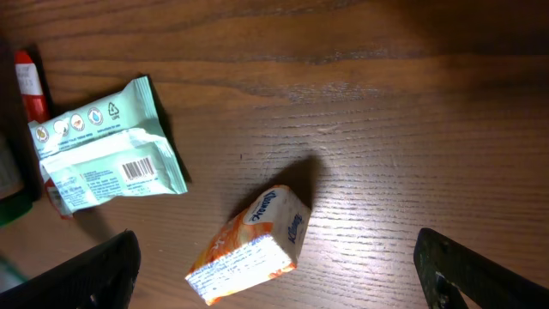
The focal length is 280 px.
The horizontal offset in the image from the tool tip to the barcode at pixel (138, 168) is 9.8 centimetres left.
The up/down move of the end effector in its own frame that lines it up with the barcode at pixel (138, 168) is 2.3 centimetres down.
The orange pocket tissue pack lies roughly 5.1 centimetres from the fingertips.
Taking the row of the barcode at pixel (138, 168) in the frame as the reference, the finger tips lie below it.
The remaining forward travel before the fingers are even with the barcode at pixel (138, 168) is 10.6 centimetres.
